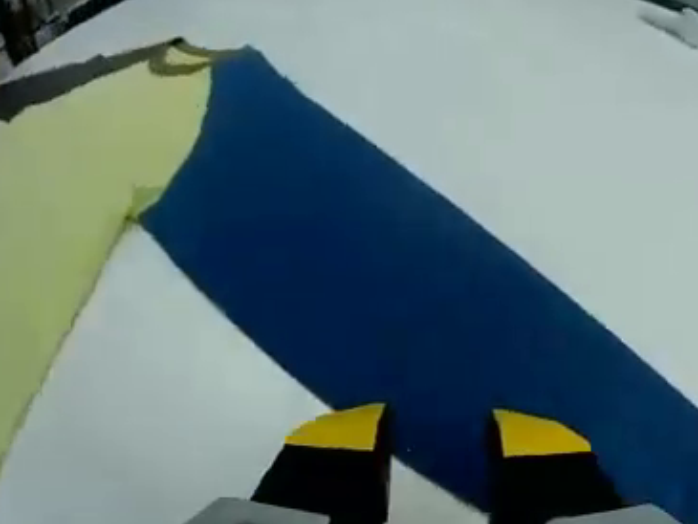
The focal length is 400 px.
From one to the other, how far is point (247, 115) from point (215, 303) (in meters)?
0.152

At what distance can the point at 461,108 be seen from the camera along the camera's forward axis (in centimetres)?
26.8

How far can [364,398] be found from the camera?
5.84 inches

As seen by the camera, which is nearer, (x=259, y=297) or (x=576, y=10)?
(x=259, y=297)

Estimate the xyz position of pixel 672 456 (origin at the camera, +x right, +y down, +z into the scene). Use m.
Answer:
(0.123, 0.084, 0.111)

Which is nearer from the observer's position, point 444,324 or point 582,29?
point 444,324

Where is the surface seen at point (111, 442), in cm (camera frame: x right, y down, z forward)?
(-10.6, 7.8, 14.1)

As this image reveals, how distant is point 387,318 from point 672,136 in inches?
11.17

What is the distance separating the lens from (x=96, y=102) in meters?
0.328

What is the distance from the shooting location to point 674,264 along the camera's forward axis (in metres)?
0.168

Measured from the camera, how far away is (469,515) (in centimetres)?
11.7

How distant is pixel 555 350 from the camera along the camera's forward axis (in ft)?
0.491

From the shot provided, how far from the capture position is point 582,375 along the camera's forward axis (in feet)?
0.462

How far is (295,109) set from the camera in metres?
0.270

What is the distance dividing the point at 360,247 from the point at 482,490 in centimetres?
12.0

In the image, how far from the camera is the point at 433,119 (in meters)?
0.259

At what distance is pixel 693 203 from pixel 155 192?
1.141 ft

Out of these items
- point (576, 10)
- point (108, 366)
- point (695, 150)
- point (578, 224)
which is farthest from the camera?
point (576, 10)

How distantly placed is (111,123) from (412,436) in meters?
0.332

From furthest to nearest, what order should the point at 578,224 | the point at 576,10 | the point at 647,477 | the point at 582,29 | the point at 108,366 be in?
the point at 576,10, the point at 582,29, the point at 578,224, the point at 108,366, the point at 647,477

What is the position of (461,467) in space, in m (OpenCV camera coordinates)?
(0.037, 0.074, 0.127)

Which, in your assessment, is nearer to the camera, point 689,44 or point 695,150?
point 695,150

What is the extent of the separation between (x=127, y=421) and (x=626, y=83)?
461mm
